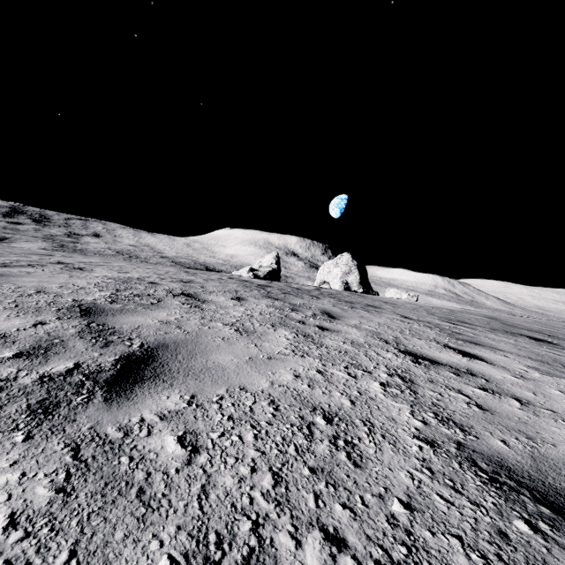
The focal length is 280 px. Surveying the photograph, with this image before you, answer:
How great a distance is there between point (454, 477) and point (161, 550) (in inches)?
52.8

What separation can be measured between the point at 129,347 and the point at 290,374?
1.40 m

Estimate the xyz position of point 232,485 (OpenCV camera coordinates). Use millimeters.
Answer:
(-205, 832, 1160)

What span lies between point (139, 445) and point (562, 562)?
1.72m

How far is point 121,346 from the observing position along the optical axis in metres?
2.41

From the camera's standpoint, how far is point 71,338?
240cm

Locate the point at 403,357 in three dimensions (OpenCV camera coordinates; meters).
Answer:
(1.43, 0.89, 3.35)

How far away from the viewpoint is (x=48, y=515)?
92cm

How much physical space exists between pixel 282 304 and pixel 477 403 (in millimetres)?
4183

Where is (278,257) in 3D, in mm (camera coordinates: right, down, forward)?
(-592, -3746, 42062)

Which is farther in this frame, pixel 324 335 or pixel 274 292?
pixel 274 292

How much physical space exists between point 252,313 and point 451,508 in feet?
12.1

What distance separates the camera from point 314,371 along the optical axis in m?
2.53

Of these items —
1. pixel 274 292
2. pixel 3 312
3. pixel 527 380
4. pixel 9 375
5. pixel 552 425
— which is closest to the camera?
pixel 9 375

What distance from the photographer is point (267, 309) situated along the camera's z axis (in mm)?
5246

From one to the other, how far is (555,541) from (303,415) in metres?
1.17

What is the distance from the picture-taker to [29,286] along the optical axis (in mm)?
4012

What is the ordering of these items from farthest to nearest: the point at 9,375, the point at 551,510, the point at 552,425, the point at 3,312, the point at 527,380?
the point at 527,380 > the point at 3,312 > the point at 552,425 > the point at 9,375 > the point at 551,510

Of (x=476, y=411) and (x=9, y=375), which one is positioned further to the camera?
(x=476, y=411)

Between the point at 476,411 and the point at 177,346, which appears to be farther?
the point at 177,346

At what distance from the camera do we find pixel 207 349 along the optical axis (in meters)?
2.71

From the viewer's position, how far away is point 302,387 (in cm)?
216

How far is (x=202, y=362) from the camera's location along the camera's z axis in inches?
93.3
